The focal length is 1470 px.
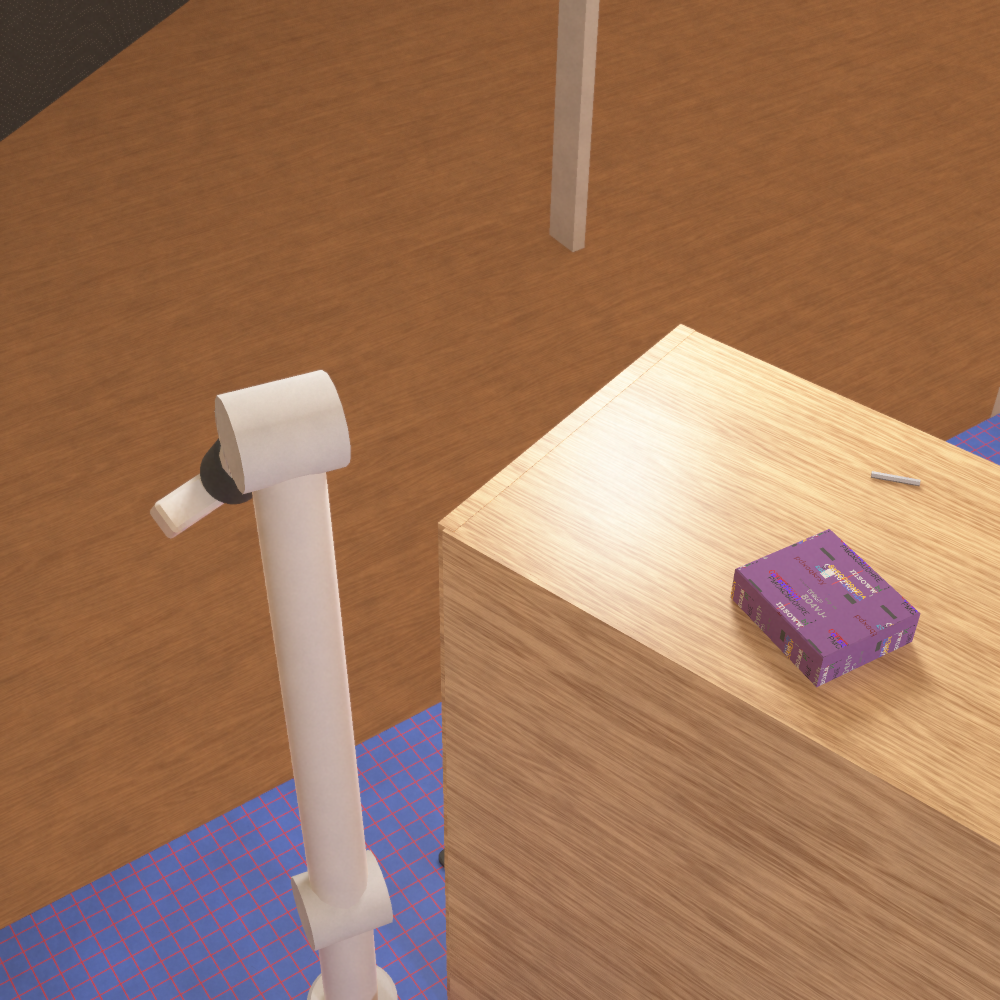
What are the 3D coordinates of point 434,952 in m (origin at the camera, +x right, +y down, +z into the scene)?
(-0.064, 0.445, 1.448)

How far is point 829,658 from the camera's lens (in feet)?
2.833

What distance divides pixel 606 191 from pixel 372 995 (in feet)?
9.391

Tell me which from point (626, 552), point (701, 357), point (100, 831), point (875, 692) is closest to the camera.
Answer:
point (875, 692)

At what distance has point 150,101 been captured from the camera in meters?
4.219

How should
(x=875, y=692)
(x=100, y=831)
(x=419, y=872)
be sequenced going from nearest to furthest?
(x=875, y=692) → (x=419, y=872) → (x=100, y=831)

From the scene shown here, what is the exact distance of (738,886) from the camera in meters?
0.976

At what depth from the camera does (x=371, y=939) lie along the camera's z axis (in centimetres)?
129.2

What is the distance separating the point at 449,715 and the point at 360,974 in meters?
0.343

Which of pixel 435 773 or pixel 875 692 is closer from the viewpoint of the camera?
pixel 875 692

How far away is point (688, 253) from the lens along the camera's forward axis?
3665mm

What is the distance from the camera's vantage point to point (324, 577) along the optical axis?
1.006 m

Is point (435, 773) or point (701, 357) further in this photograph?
point (435, 773)

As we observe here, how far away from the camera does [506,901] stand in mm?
1200

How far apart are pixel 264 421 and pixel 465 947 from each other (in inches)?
23.49

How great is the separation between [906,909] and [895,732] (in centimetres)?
11.2

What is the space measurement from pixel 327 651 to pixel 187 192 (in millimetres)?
3027

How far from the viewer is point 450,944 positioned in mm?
1313

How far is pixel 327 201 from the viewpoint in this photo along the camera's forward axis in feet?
12.551

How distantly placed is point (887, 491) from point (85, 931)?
0.921 meters

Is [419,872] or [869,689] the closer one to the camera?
[869,689]

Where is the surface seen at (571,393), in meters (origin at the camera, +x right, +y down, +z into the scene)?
(0.157, -0.234, 3.240)

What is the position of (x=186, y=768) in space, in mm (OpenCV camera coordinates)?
(-525, 450, 2469)
